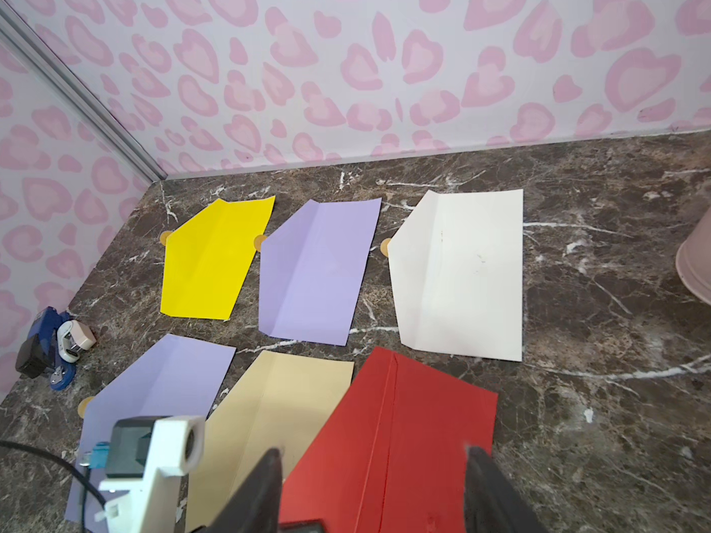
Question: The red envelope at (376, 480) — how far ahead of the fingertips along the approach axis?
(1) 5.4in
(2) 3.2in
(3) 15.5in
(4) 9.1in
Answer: 2

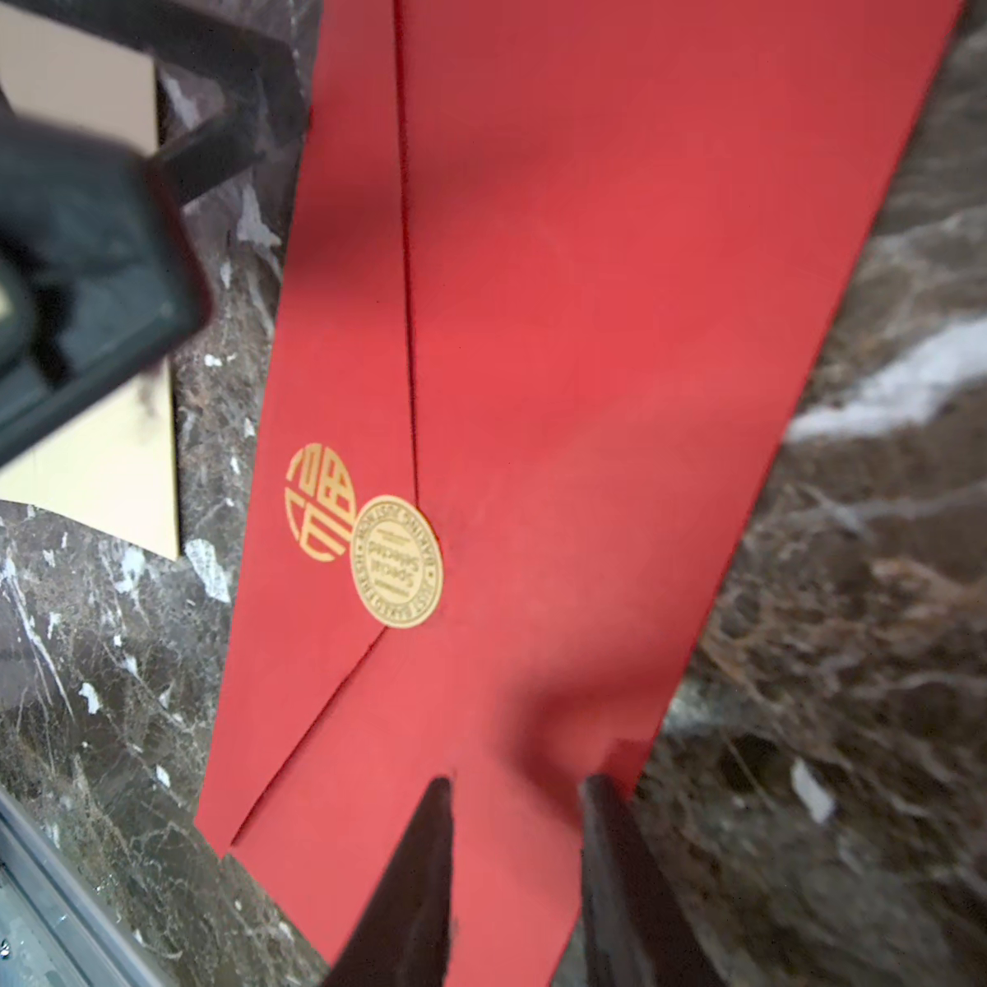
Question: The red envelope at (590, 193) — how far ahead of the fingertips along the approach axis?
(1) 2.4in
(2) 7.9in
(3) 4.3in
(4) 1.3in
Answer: 4

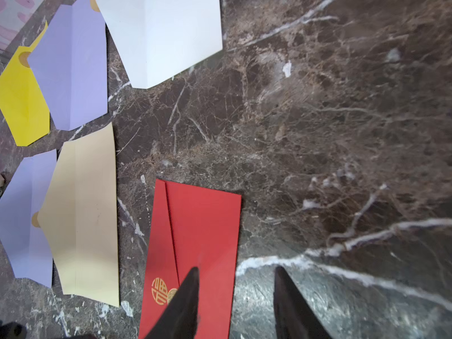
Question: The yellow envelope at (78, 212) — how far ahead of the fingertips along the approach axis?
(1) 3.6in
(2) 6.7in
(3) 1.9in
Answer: 2

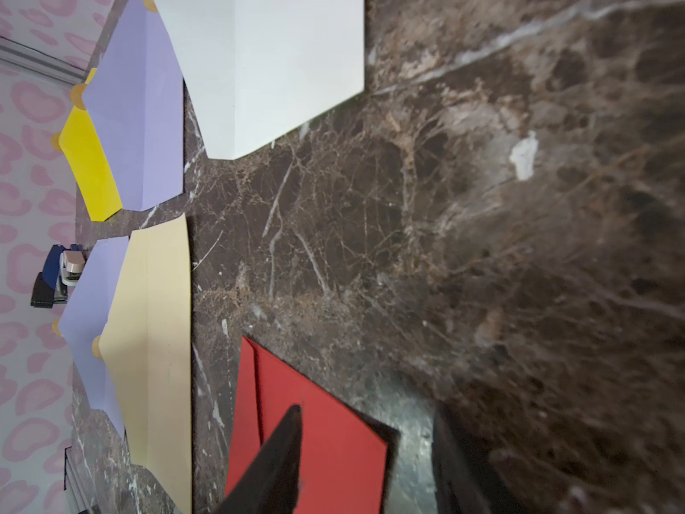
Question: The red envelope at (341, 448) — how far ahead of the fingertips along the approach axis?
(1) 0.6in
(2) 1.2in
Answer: 1

